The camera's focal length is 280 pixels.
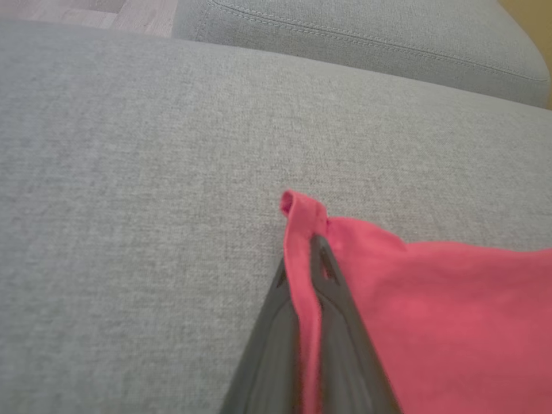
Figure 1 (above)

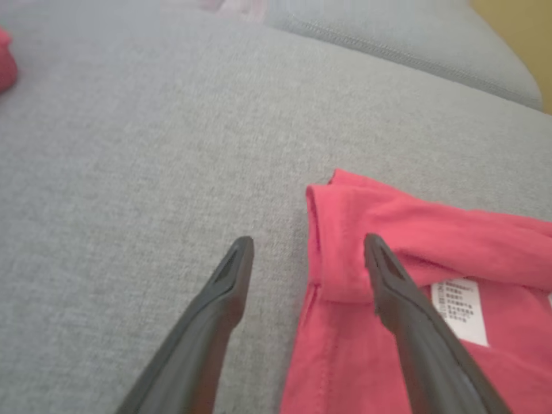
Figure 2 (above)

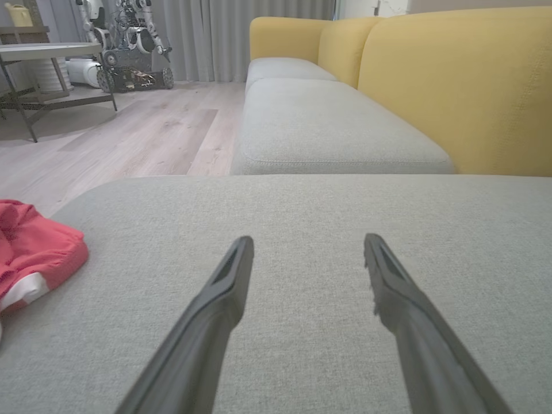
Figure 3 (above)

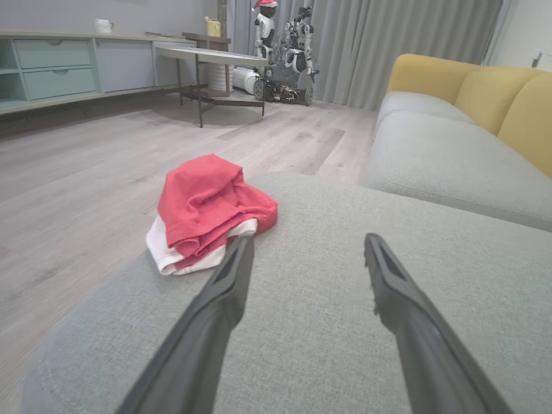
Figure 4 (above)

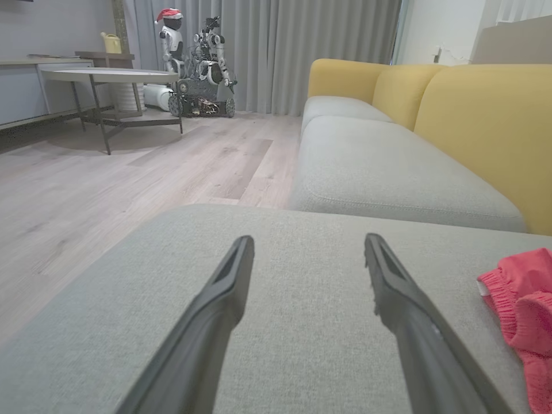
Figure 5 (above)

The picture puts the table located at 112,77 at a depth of one hundred seventy-three centimetres.
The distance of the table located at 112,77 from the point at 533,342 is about two hundred ten centimetres.
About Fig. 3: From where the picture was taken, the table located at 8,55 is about one hundred forty-nine centimetres away.
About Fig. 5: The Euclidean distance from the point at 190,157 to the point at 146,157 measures twenty-six centimetres.
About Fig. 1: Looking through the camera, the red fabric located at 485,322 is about nine centimetres away.
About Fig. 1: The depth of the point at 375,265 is ten centimetres.
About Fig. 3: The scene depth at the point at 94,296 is twenty-six centimetres.
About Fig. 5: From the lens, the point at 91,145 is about two hundred one centimetres away.
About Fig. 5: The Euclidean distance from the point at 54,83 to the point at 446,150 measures two hundred fifty-one centimetres.
